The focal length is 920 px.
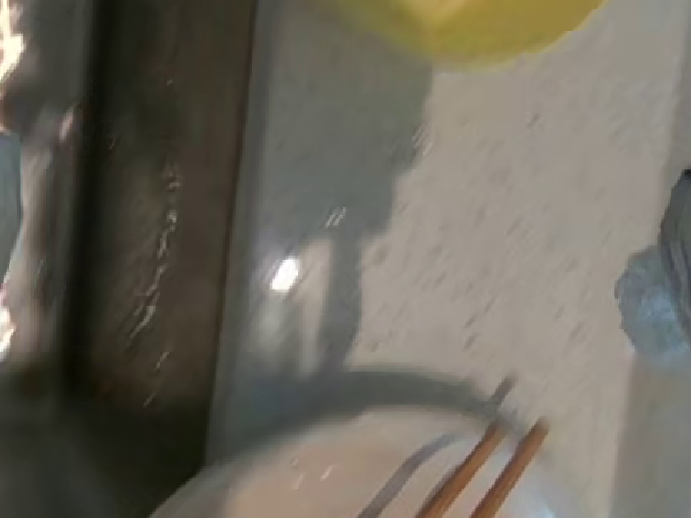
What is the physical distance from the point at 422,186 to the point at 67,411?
23.9 centimetres

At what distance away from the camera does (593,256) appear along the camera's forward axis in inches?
13.35

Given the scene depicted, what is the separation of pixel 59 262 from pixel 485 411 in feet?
0.84

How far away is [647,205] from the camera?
34.6 cm

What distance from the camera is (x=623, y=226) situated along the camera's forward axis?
0.34 m

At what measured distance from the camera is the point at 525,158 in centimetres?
32.8

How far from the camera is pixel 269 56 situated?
0.29 meters

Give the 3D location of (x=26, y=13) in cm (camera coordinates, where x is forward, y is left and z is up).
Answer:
(46.3, 16.6, 12.8)

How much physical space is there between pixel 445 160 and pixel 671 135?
3.57 inches

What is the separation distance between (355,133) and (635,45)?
11.3cm

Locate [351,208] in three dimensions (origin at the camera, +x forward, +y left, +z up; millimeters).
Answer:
(305, -1, 17)

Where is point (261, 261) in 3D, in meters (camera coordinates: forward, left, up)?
(0.296, 0.028, -0.001)

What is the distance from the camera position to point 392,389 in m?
0.31

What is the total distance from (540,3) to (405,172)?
0.227ft

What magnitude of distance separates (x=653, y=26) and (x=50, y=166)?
299mm

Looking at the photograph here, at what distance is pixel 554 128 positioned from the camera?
1.089 ft

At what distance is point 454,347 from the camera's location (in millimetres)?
319

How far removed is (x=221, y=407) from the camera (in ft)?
0.96
